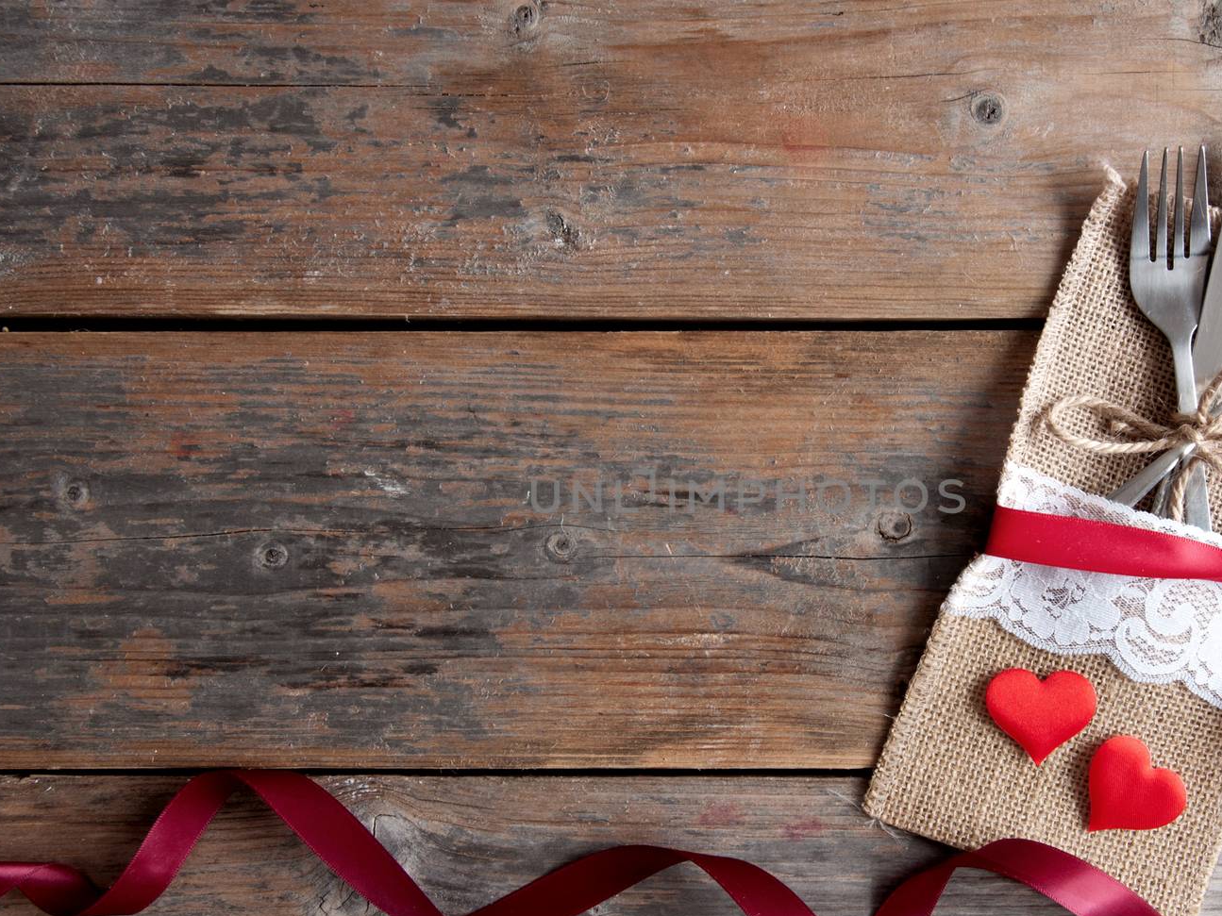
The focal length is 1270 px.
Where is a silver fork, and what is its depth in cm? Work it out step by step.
Pixel: (1171, 272)
Endpoints: (1162, 513), (1167, 148)
Apparent size = √((1167 − 1162)² + (513 − 148)²) = 365 px
Real size ≈ 12.1 cm
Depth = focal length × real size / apparent size = 1270 × 12.1 / 365 = 42.1 cm
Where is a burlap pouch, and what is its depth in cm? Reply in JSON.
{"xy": [1172, 719], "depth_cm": 41.7}
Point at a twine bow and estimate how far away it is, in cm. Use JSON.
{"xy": [1201, 427], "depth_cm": 40.5}
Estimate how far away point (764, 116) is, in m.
0.44
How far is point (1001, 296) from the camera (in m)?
0.44
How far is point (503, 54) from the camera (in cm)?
44.3
